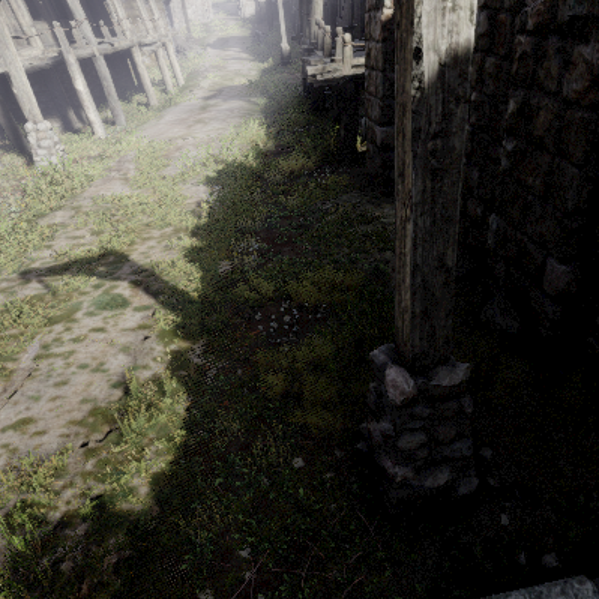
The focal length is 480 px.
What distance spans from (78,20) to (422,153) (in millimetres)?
20773

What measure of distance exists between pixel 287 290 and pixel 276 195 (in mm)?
4325

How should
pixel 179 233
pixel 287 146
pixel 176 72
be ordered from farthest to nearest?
pixel 176 72, pixel 287 146, pixel 179 233

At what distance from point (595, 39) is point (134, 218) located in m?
8.15

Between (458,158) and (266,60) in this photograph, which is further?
(266,60)

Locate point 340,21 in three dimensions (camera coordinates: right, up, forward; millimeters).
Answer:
(2048, 13100, 24096)

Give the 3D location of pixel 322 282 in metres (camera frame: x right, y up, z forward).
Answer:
(0.33, 0.19, 6.65)

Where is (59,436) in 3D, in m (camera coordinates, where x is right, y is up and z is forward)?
(-2.25, -1.31, 4.57)

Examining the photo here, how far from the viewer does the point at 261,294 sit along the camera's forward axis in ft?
22.3

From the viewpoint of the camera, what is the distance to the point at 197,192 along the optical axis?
10.6 meters

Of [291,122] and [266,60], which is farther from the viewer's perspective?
[266,60]

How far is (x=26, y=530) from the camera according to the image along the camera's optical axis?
11.0ft

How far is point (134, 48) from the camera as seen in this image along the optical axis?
2345 centimetres

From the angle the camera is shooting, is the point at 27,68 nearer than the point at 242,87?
Yes

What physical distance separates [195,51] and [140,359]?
42353mm

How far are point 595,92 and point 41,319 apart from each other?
21.7ft

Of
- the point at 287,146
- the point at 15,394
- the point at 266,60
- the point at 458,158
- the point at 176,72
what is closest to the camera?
the point at 458,158

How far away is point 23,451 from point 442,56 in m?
4.62

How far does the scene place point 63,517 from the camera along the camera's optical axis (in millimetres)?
3761

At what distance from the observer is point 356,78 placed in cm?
1097

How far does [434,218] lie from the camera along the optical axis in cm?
264

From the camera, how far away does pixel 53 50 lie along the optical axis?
1934 centimetres

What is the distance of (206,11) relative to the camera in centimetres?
5827
